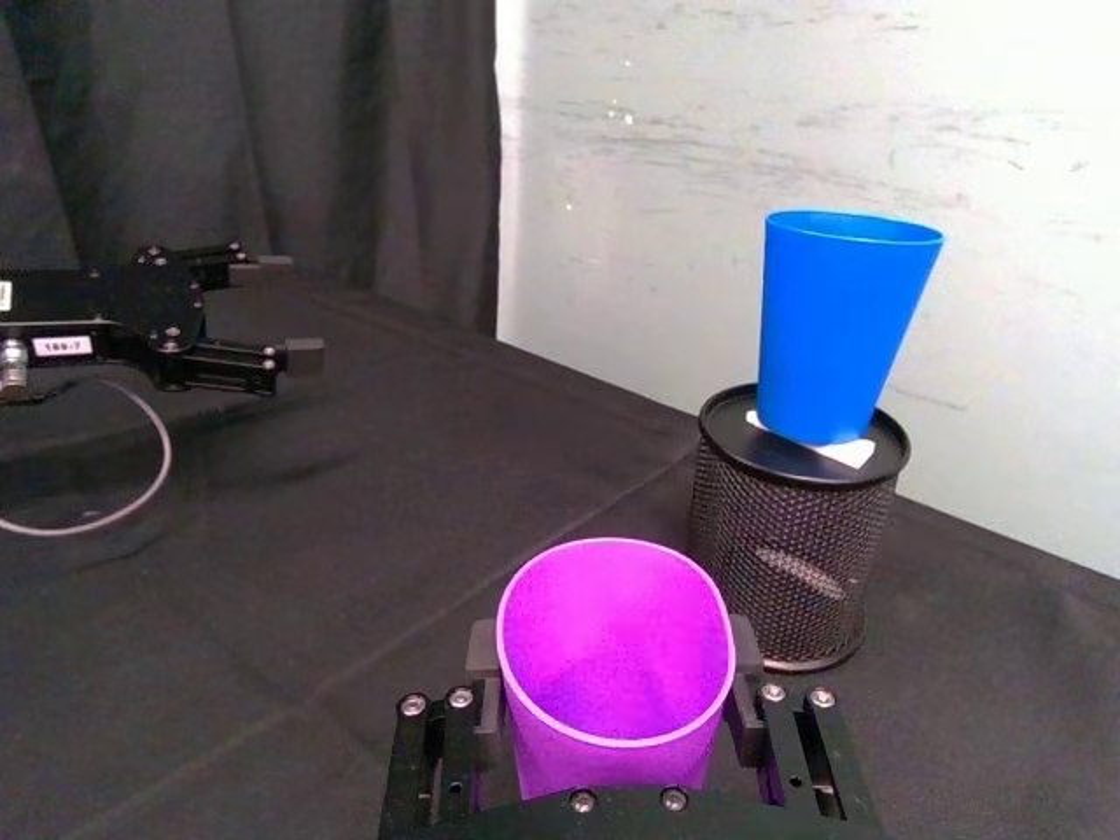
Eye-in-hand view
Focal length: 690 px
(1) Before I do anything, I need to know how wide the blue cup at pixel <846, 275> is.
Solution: 50mm
